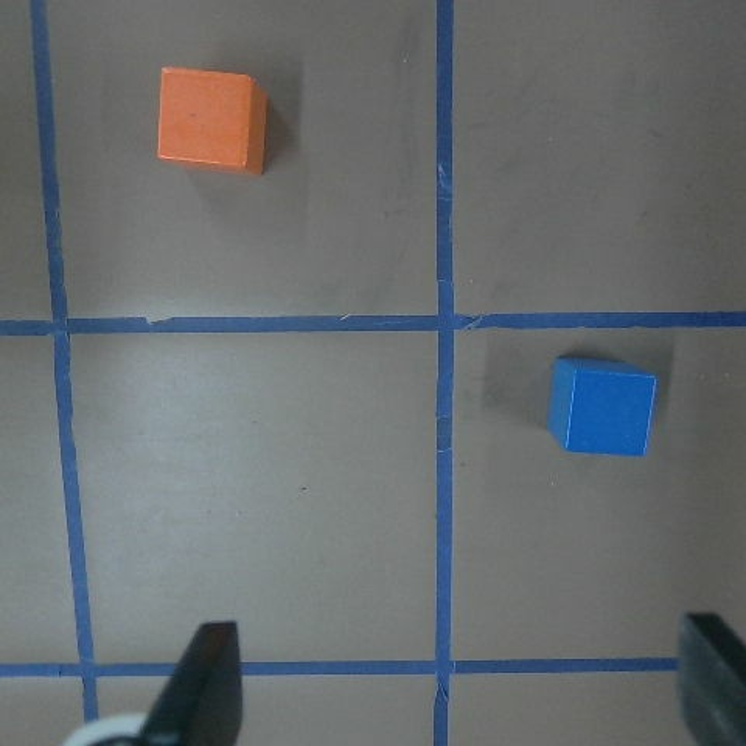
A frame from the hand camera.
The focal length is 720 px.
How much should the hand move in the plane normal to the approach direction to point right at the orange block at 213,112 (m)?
Left by 0.115 m, up by 0.178 m.

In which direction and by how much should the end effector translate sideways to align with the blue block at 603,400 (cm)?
Right by 10.6 cm.

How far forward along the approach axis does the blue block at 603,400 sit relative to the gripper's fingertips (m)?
0.264 m.

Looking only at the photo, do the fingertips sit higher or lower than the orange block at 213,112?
Lower.

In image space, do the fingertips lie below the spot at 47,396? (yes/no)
Yes.

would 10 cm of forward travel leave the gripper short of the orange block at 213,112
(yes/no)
Yes.

